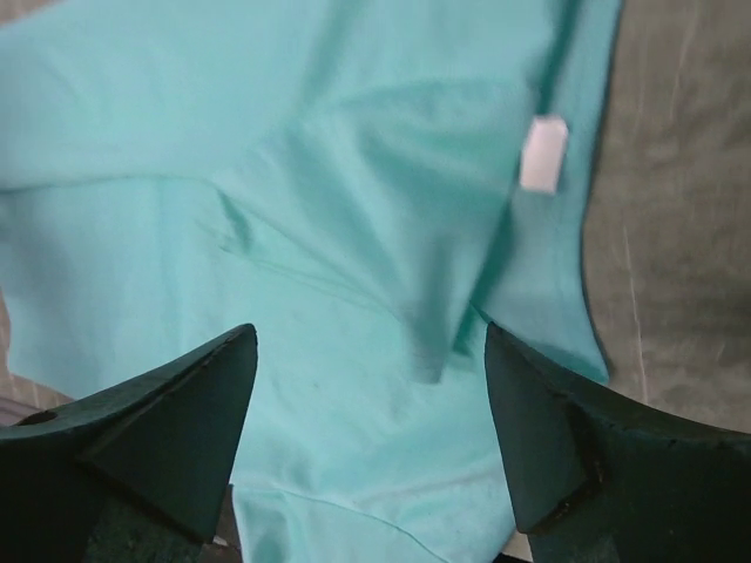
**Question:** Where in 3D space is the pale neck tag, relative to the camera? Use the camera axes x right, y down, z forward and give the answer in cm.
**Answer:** 6.1, -4.9, 17.6

